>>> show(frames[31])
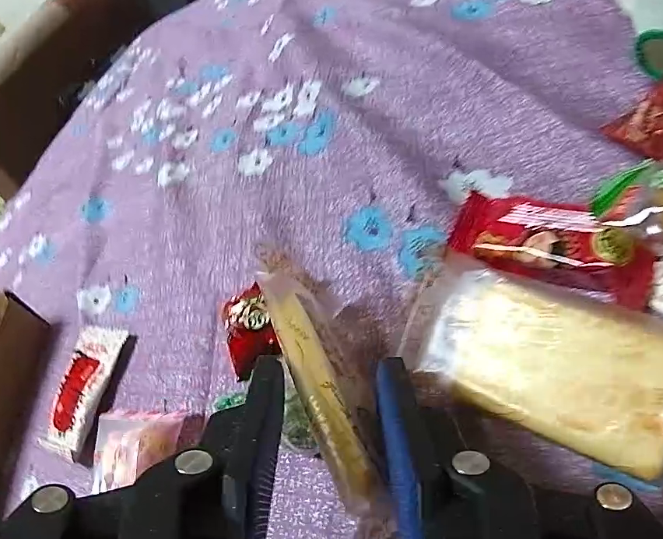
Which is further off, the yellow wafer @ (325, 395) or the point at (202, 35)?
the point at (202, 35)
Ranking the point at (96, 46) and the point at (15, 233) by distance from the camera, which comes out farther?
the point at (96, 46)
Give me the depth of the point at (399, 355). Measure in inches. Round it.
6in
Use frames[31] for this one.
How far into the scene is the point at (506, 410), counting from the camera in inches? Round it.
5in
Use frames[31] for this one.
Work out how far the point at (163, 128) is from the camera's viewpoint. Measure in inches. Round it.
14in
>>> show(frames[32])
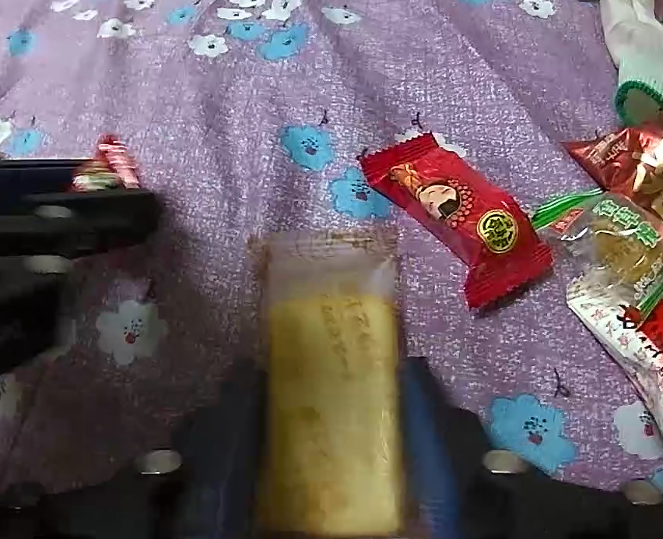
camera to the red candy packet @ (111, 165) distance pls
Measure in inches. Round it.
6in
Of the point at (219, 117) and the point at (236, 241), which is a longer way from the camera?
the point at (219, 117)
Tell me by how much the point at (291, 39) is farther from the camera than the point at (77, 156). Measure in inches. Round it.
1in
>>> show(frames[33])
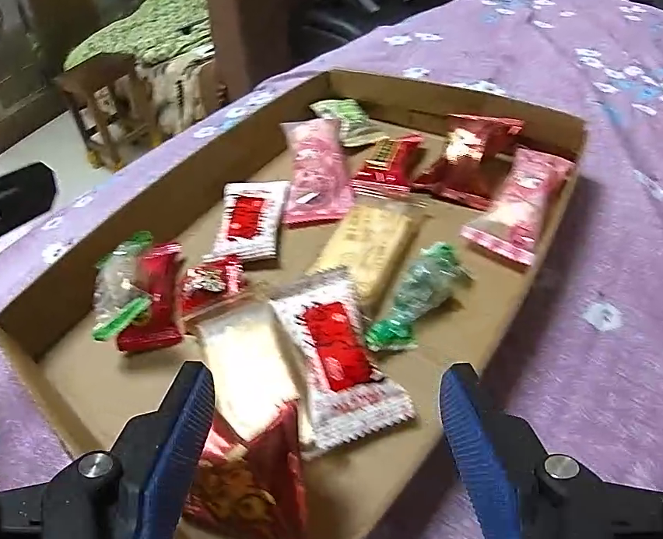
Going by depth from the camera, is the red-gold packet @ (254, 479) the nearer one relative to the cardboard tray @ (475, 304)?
yep
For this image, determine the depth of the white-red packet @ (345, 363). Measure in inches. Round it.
7in
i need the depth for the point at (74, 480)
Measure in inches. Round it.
3in
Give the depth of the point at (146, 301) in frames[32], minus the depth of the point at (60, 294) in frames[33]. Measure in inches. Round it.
-4in
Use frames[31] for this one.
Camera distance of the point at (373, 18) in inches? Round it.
11in
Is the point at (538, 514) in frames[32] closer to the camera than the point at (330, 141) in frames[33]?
yep
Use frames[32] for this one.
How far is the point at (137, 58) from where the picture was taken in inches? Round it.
8in
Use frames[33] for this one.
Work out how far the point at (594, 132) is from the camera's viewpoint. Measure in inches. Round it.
12in
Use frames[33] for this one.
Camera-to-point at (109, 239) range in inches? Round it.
10in
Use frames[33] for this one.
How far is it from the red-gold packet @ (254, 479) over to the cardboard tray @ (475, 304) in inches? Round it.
5in
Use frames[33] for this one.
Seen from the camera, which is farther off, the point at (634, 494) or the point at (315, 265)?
the point at (315, 265)
